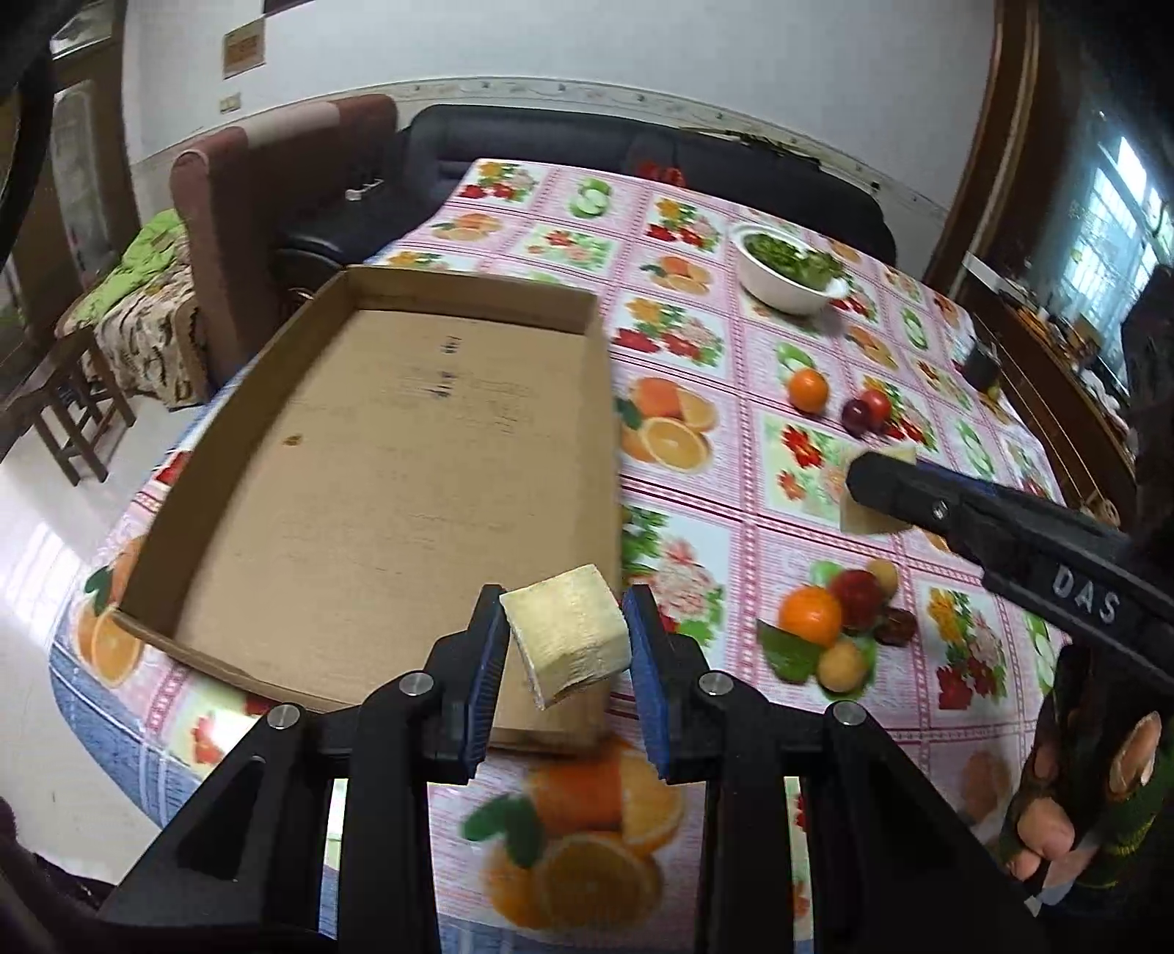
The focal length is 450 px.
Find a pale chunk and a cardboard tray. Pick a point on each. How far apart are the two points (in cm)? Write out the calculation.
Pale chunk: pixel (569, 627), depth ≈ 10.1 cm
Cardboard tray: pixel (417, 445), depth ≈ 24.0 cm
Offset across the image ≈ 9.8 cm
Depth offset = 24.0 - 10.1 = 13.9 cm
Total distance = √(offset across the image² + depth offset²) = √(9.8² + 13.9²) = 17.0 cm
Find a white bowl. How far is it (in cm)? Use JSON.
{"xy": [764, 282], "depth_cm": 40.1}
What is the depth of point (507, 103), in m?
1.263
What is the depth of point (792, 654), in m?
0.176
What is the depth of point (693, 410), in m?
0.302
